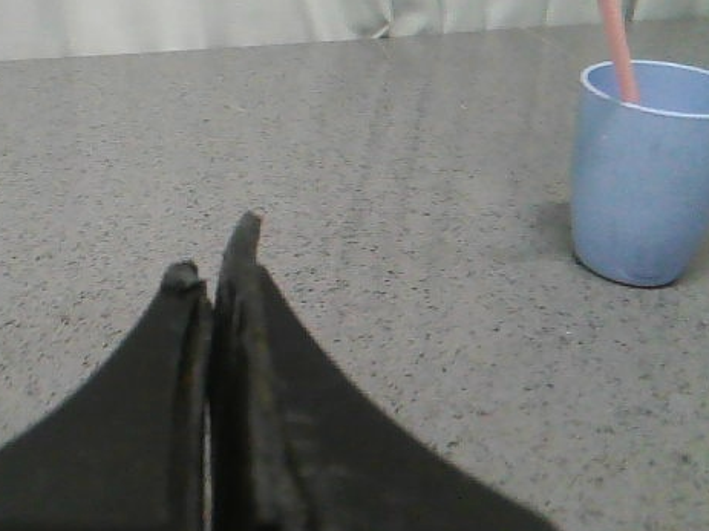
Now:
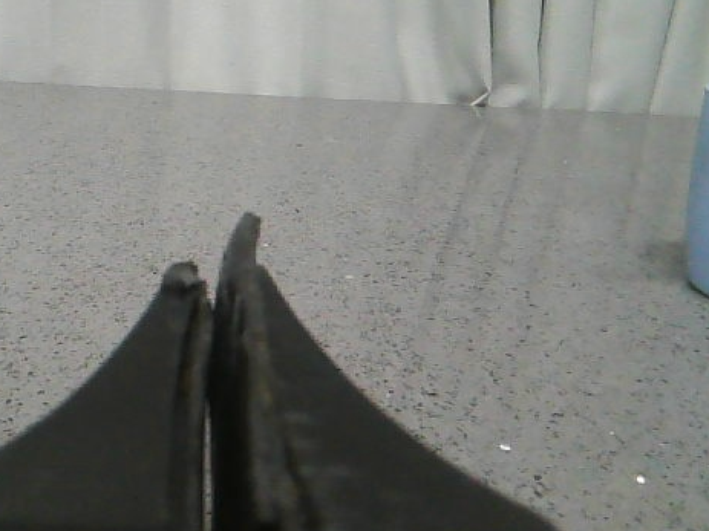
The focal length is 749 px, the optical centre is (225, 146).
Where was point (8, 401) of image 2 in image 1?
out of view
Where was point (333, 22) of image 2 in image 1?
out of view
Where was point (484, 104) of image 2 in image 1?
[387, 36]
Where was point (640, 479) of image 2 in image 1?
hidden
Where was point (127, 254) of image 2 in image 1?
[33, 301]
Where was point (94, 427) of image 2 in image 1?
on the gripper
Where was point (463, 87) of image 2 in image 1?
[365, 21]
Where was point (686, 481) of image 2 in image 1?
[561, 505]
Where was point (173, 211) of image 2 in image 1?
[79, 232]
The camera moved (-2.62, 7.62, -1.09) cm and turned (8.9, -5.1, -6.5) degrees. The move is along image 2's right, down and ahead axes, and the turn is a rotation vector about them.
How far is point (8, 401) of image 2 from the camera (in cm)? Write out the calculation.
Same point in image 1: out of view, so can't triangulate
Depth ≈ 27.7 cm
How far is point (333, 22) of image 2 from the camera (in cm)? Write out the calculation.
Same point in image 1: out of view, so can't triangulate
Depth ≈ 78.4 cm
